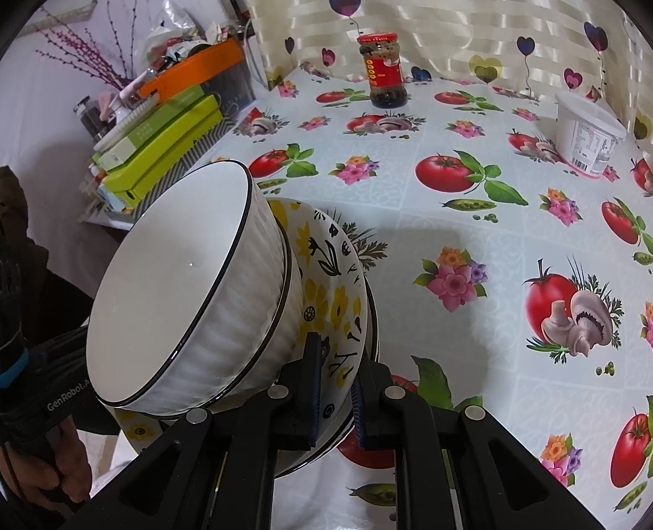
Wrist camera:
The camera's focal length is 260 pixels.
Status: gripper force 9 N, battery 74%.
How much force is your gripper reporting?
My gripper is reporting a force of 9 N.

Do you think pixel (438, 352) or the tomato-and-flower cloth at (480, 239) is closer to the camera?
Pixel (438, 352), it seems.

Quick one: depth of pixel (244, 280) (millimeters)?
Its depth is about 80 mm.

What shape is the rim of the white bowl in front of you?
Round

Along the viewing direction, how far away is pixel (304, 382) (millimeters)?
Around 82 mm.

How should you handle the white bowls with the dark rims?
Gently, keeping them level

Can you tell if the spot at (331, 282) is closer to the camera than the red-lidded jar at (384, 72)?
yes

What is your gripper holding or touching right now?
A stack of bowls and plates

